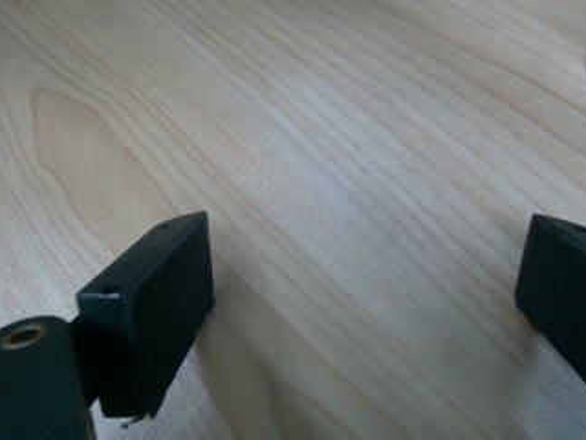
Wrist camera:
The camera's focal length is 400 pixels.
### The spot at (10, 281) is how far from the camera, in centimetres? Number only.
11.1

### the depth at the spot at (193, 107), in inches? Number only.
5.3

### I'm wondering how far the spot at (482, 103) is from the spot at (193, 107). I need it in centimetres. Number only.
9.7

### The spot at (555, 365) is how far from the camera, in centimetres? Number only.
8.9

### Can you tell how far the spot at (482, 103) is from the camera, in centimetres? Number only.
12.8

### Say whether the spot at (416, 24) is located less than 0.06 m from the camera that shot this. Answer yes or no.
No.

